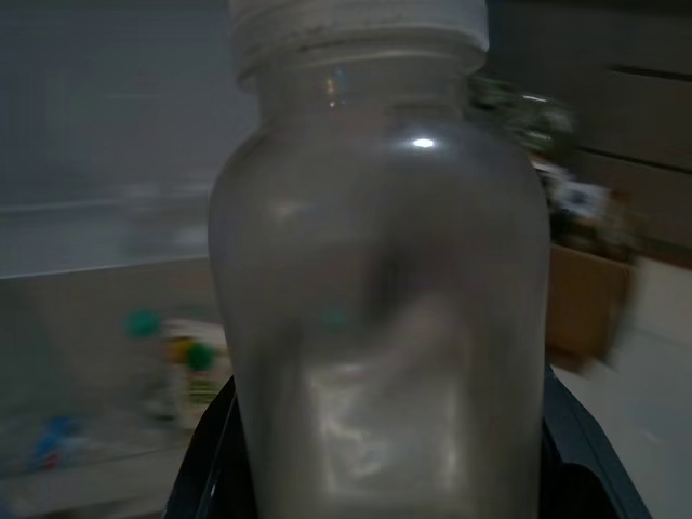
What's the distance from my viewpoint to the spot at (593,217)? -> 98.0 centimeters
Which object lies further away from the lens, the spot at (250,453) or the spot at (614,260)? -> the spot at (614,260)
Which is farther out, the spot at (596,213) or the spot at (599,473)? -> the spot at (596,213)
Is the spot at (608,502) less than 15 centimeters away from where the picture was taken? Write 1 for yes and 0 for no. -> 1
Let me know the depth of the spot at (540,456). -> 7.3 centimeters
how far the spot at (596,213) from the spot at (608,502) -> 107.7 centimeters
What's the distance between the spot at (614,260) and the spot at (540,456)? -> 101.1 centimeters
